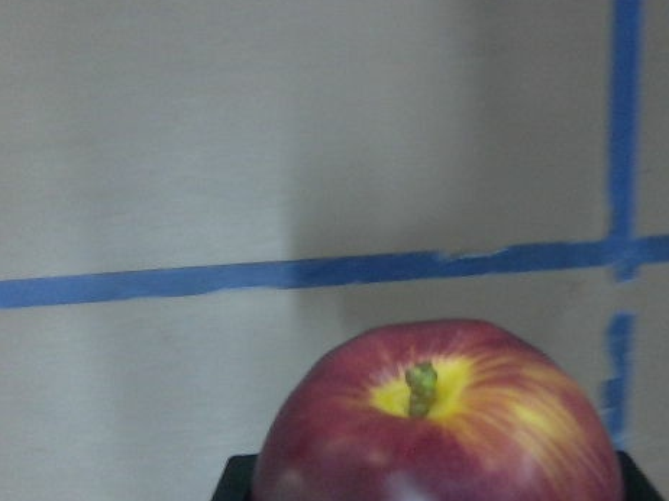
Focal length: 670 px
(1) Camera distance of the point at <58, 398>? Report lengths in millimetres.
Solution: 250
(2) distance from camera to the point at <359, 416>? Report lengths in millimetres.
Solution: 138
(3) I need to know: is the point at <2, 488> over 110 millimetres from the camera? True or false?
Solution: True
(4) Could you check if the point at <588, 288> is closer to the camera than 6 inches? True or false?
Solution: False
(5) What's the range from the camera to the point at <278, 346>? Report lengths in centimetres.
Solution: 24.2
